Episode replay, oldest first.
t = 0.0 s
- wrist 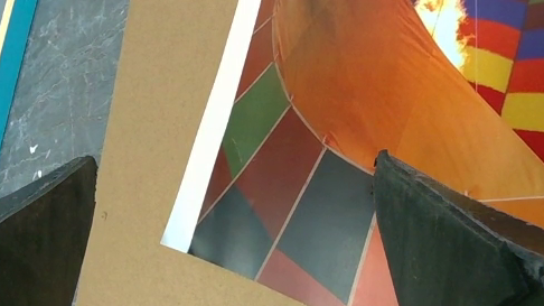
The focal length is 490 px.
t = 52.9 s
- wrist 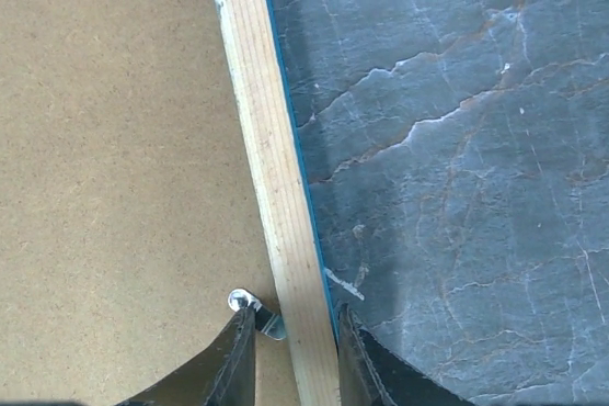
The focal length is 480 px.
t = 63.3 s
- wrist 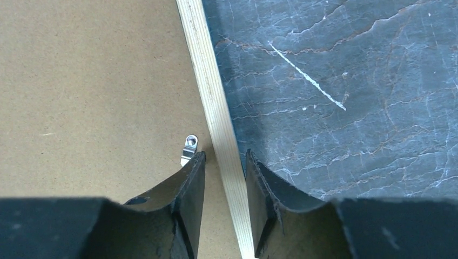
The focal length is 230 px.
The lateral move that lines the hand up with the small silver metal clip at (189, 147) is 1 inch left.
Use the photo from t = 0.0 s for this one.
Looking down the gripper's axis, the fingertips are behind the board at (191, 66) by 5 inches.
